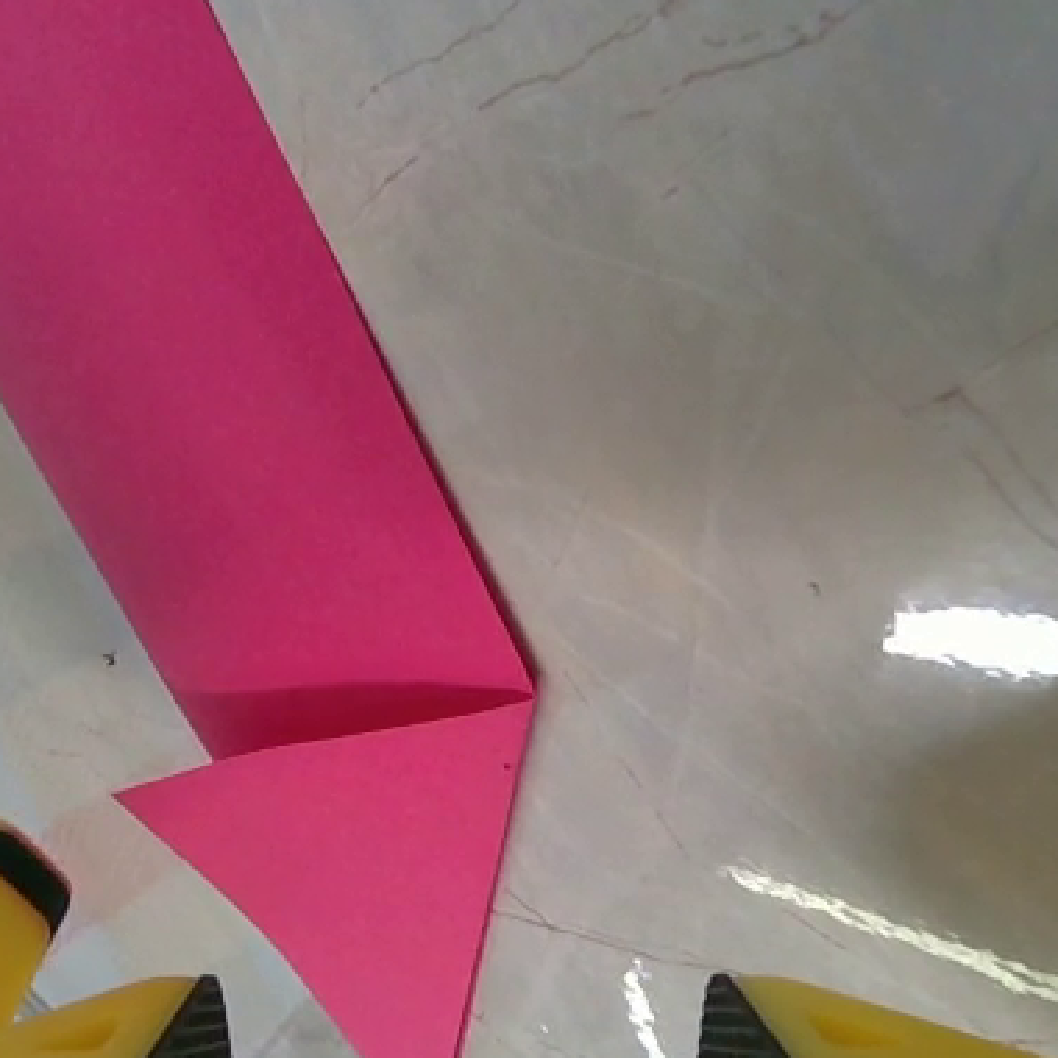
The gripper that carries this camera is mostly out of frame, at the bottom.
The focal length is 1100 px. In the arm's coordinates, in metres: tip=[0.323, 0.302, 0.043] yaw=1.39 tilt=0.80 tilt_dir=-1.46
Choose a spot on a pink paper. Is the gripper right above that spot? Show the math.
Pink paper: pixel (98, 204)
Going straight down, the gripper lands at: (686, 820)
Error right in the image ≈ -0.088 m
Error up in the image ≈ 0.044 m
Image right, in the arm's axes = (cos(yaw), sin(yaw)) = (cos(1.39), sin(1.39)) = (0.180, 0.984)
Image up, in the arm's axes = (-sin(yaw), cos(yaw)) = (-0.984, 0.180)
Move = error right × image right + error up × image up = -0.088 × (0.180, 0.984) + 0.044 × (-0.984, 0.180) = (-0.059, -0.079) m
Target = tip + move = (0.323, 0.302) + (-0.059, -0.079) = (0.264, 0.223) m
Distance to move = √((-0.059)² + (-0.079)²) = 0.099 m
Lined up (within 0.02 m)? 0.099 ≥ 0.02, so no
